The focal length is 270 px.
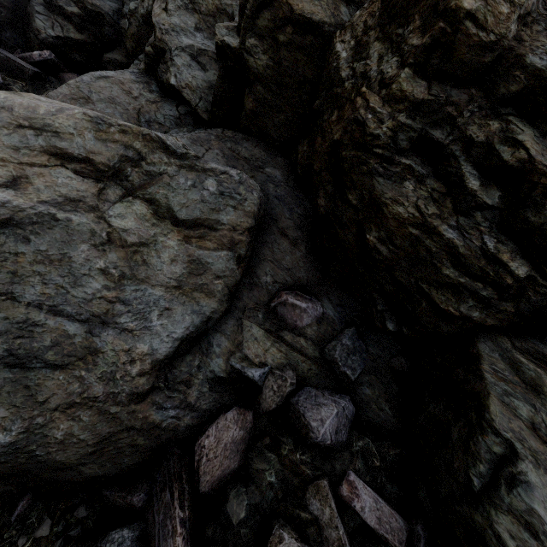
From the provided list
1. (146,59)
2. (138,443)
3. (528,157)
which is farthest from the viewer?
(146,59)

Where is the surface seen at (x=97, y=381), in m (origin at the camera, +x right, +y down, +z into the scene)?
(-1.69, 1.04, 2.62)

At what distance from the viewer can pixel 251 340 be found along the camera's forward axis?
3.36 metres

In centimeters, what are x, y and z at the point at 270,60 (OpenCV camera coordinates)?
(-5, -334, 429)

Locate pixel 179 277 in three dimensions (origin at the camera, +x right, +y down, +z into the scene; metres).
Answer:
(-1.05, 0.04, 3.06)

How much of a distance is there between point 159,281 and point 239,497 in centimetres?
229

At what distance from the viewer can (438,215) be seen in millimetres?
2678

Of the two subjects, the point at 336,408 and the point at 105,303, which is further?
the point at 336,408

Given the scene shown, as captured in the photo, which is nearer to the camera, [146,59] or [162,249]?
[162,249]

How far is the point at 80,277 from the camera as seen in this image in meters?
2.60

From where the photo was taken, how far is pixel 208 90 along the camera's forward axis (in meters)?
5.72

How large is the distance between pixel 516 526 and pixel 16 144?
5057 mm

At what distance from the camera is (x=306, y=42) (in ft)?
13.2

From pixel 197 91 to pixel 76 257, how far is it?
4.76m

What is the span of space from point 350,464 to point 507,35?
13.9 feet

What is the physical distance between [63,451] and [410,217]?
13.2 ft

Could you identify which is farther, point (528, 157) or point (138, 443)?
point (138, 443)

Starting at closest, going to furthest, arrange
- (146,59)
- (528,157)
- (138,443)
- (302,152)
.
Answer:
(528,157) → (138,443) → (302,152) → (146,59)

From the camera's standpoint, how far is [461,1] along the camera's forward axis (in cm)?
213

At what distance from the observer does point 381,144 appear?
2.71m

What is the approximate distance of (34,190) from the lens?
2438 millimetres

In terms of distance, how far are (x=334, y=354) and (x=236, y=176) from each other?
2528 millimetres

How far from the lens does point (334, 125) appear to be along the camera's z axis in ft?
11.0
